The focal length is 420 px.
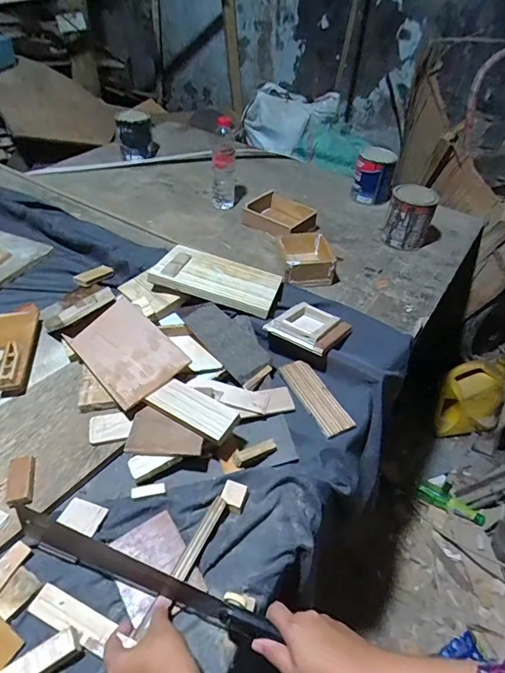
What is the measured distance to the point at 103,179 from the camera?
1294 millimetres

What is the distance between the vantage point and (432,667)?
365 millimetres

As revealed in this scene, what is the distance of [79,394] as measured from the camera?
0.67m

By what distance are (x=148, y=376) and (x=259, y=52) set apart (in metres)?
2.39

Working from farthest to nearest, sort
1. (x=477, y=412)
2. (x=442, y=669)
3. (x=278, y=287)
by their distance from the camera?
(x=477, y=412) → (x=278, y=287) → (x=442, y=669)

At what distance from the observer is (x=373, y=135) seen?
2415 millimetres

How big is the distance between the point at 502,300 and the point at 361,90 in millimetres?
1484

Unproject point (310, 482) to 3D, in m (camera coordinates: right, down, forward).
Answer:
(0.081, 0.203, 0.591)

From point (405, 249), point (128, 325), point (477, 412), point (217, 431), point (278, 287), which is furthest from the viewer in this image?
point (477, 412)

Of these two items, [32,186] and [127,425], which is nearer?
[127,425]

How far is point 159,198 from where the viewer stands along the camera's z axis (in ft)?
4.17

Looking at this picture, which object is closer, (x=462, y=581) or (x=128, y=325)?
(x=128, y=325)

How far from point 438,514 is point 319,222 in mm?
938

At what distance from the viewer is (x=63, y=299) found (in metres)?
0.86

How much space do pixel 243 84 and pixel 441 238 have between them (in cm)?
188.5

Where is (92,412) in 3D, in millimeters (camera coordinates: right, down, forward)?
(-247, 118, 655)

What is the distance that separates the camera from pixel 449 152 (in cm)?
126.3

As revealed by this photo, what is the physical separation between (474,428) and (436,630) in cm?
65.8

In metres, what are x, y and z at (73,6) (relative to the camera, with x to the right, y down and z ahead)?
(-0.885, -1.633, 2.098)

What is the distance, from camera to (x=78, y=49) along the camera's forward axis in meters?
2.28

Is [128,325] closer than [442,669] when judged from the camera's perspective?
No

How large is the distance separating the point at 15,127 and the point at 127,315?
5.115ft

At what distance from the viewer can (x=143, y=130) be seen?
1.35 meters
